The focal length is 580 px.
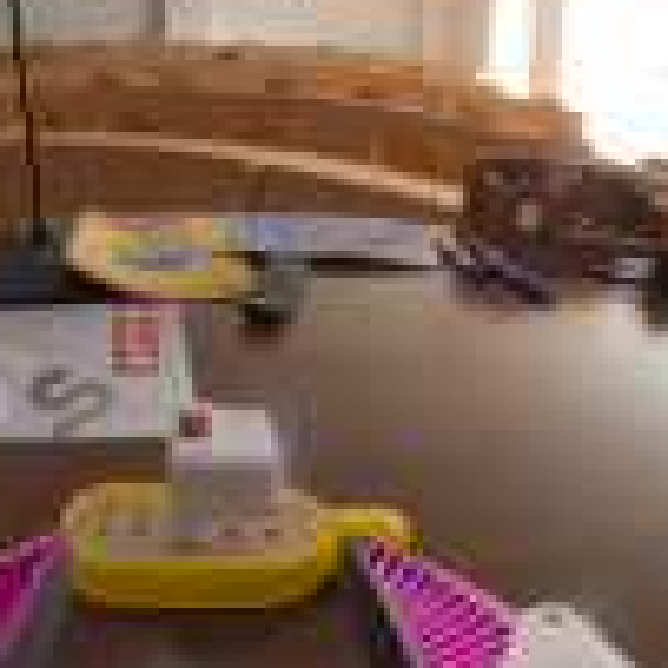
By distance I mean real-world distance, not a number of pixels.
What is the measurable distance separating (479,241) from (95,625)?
0.76 metres

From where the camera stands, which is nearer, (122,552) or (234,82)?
(122,552)

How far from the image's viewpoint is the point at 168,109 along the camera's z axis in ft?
10.50

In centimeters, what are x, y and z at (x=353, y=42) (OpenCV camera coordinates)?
(40.2, -370.3, 679.7)

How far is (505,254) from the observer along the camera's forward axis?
2.728 ft

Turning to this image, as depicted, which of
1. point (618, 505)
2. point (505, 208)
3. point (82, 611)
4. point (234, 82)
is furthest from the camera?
point (234, 82)

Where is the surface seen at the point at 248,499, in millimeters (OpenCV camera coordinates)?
(-36, 73, 246)

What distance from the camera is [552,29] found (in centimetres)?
524.3

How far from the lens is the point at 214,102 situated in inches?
124.63

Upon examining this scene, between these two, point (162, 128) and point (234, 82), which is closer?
point (162, 128)

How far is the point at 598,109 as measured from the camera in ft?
17.78

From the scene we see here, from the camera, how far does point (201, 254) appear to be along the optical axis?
0.69 meters

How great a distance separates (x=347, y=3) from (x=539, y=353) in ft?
23.95

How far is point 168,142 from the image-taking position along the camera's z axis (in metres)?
2.26

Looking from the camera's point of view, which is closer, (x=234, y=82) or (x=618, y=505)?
(x=618, y=505)

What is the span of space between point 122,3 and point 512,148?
5.63 meters

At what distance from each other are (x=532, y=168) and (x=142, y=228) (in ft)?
2.08

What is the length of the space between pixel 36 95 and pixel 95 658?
3.85m

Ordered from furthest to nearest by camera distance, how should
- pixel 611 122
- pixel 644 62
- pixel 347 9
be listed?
pixel 347 9
pixel 611 122
pixel 644 62

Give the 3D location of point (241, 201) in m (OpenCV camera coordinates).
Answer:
(-0.336, -0.496, 2.112)

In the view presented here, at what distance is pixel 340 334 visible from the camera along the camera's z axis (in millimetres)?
561

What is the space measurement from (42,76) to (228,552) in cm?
538.4

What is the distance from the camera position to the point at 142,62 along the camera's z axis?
4.55 m
